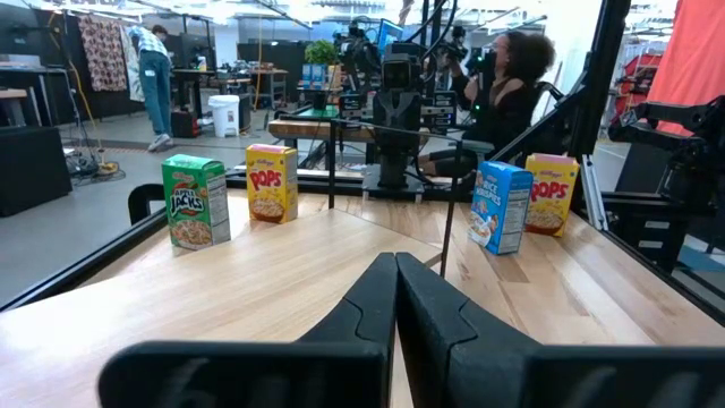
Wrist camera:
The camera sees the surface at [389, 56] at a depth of 59.4 centimeters.
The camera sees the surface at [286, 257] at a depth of 41.8 centimeters.
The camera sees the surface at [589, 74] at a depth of 67.5 centimeters.
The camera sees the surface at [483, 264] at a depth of 51.9 centimeters.
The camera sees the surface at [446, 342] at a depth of 6.0 centimeters.
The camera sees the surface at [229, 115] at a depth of 497.6 centimeters.
